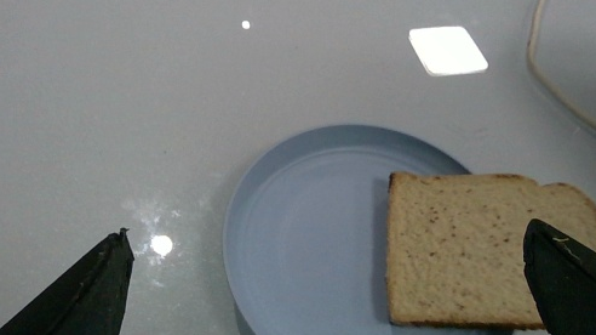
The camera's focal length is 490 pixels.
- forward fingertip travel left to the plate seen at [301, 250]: 0.169 m
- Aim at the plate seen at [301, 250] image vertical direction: Down
